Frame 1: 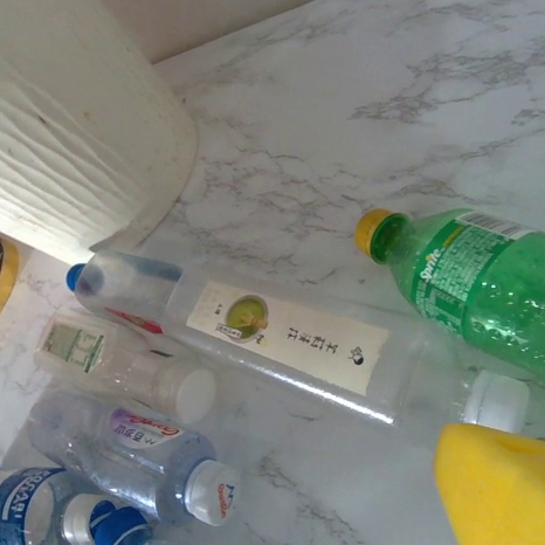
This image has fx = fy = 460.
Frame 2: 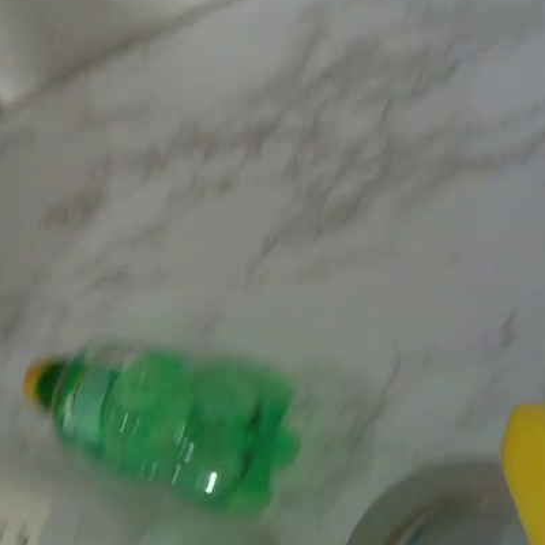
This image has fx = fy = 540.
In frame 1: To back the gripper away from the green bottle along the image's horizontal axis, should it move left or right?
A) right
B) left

B) left

